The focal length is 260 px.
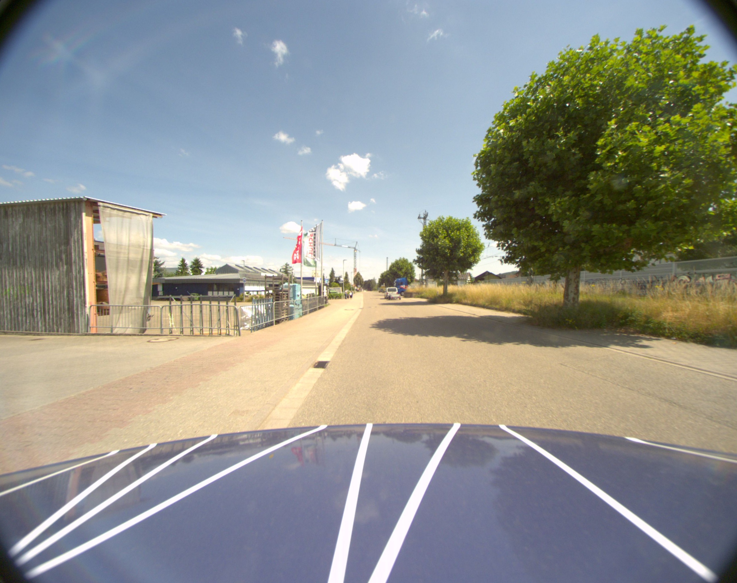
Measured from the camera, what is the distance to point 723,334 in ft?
20.6

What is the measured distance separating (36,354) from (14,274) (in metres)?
5.61

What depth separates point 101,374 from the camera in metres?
5.25

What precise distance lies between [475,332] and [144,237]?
14.2m

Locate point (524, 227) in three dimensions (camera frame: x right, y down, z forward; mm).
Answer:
(6168, -2678, 10327)

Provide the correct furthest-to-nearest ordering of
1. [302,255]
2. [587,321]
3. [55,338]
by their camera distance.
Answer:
[302,255] → [55,338] → [587,321]

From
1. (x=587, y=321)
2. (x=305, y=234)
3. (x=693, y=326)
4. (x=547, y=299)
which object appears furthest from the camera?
(x=305, y=234)

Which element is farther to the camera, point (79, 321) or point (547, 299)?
point (547, 299)

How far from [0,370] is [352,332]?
8785mm

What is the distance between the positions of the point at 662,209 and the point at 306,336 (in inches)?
406

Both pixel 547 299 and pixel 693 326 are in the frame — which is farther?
pixel 547 299

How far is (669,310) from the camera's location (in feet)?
26.3

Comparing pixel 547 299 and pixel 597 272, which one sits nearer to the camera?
pixel 597 272

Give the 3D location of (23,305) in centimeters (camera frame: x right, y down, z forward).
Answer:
(-1305, 42, 976)

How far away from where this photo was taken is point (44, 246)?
952 cm

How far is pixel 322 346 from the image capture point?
768cm

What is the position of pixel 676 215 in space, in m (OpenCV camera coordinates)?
(7.41, -1.91, 6.25)

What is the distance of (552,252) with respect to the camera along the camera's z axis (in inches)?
335

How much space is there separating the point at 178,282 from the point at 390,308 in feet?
143

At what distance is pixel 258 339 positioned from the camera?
8736 mm

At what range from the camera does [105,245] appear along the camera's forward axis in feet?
31.7

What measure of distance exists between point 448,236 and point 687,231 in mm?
20133

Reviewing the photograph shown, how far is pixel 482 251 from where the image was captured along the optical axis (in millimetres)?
25429
